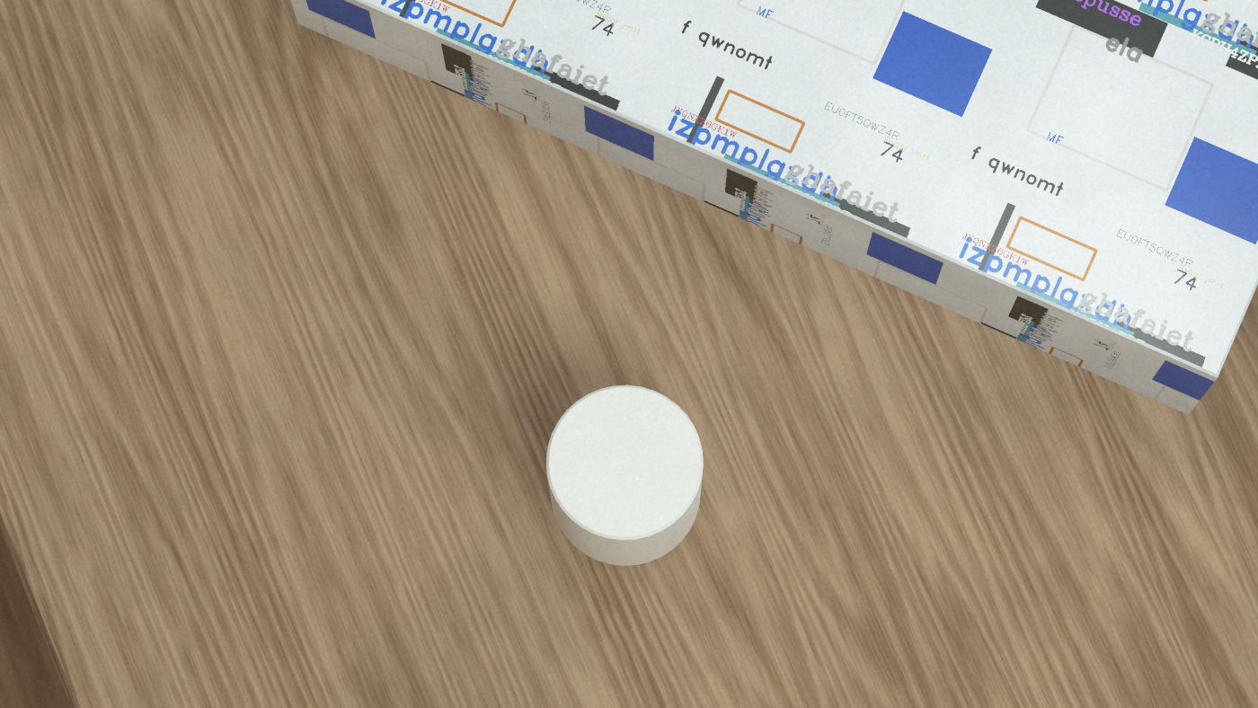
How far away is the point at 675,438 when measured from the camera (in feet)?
3.335

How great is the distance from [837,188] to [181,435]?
211 mm

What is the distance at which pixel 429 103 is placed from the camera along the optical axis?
1.090 m

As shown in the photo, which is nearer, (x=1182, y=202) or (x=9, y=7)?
(x=1182, y=202)

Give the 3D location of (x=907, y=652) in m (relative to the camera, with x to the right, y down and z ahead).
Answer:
(0.082, 0.088, 1.055)

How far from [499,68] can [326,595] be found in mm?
164

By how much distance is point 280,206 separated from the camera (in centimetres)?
108.4

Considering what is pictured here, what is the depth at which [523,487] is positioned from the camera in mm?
1066

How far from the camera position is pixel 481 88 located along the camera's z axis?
107.1 centimetres

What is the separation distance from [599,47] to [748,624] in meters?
0.176

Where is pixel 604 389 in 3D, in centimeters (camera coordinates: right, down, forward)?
(-0.7, 1.0, 102.0)

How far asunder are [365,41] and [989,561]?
0.244 metres

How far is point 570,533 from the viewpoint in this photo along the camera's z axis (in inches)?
41.10

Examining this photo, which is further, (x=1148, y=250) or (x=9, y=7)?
(x=9, y=7)

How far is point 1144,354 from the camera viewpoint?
3.364ft

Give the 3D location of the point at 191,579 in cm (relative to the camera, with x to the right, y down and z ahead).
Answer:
(-13.0, 6.7, 106.1)

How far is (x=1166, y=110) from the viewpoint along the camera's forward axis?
103.0cm

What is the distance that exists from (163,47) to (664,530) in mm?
224

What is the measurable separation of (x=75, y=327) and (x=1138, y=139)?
32.1 centimetres

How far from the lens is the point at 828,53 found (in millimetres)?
1034
